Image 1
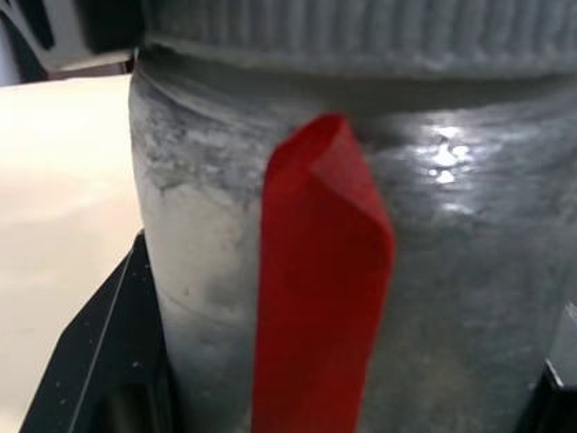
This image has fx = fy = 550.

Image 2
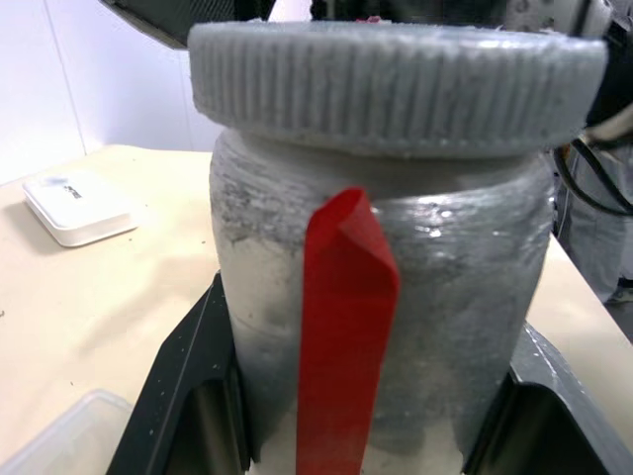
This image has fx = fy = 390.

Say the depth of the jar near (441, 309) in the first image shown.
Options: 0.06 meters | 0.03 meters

0.06 meters

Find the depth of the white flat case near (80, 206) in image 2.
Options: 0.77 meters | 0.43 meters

0.43 meters

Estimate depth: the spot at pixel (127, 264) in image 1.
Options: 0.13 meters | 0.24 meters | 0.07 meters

0.07 meters

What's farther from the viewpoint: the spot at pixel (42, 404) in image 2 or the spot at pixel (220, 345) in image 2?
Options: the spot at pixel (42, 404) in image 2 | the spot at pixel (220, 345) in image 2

the spot at pixel (42, 404) in image 2

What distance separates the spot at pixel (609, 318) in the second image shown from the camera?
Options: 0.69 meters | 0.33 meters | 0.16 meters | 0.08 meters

0.33 meters

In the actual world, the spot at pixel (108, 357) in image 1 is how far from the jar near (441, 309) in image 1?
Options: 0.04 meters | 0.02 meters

0.04 meters

